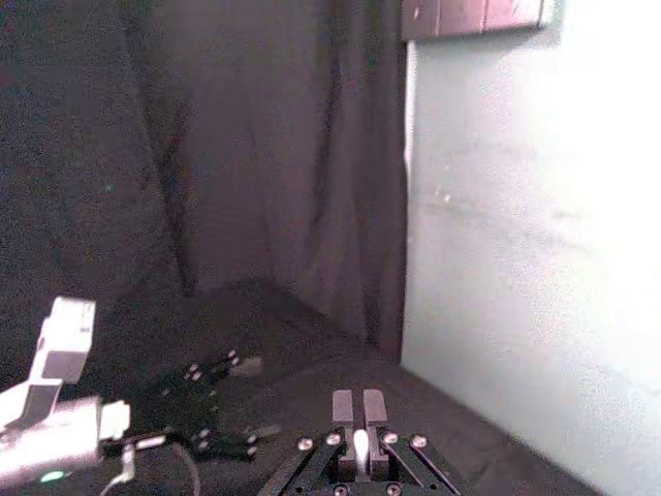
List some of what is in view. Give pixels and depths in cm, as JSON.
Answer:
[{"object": "dark curtain", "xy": [259, 155], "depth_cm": 79.5}]

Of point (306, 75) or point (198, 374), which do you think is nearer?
point (198, 374)

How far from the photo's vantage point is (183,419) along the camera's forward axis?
36.7 cm

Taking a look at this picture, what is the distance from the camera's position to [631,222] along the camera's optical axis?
0.591m

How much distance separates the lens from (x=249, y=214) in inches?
32.88

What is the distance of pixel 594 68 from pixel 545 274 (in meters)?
0.330

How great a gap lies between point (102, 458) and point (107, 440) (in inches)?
0.78

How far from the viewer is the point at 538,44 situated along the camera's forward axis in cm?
62.6

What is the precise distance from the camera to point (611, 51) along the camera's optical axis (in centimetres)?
55.8

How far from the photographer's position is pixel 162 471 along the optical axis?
448 millimetres

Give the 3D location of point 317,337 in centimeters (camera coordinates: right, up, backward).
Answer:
(-2.1, -15.0, -68.6)

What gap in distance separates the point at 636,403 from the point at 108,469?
76.8 cm

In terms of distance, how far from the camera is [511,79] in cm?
67.0

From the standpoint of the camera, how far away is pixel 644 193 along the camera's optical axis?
1.871 feet

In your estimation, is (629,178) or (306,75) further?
(306,75)

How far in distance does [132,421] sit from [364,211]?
638mm

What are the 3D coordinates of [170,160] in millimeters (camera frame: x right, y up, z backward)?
(-282, 156, -719)

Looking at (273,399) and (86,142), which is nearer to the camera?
(273,399)
